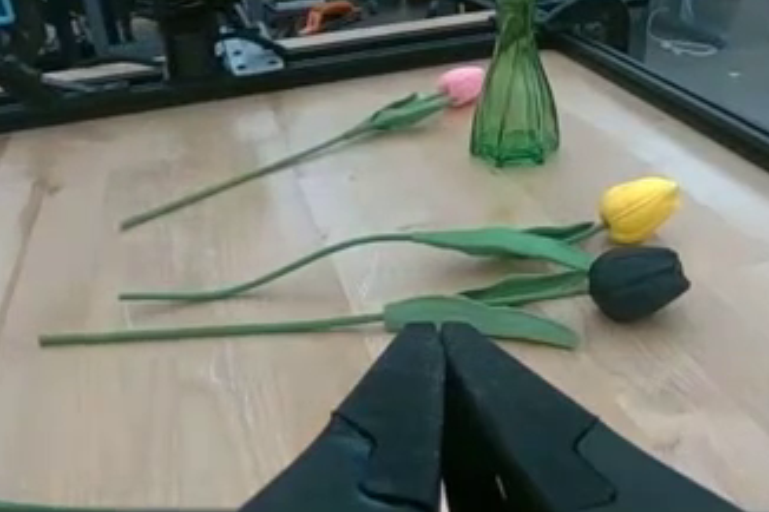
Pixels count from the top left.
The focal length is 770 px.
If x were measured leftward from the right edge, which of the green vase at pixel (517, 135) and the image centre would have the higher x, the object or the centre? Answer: The centre
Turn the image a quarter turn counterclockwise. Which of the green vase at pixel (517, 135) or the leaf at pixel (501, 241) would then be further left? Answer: The green vase
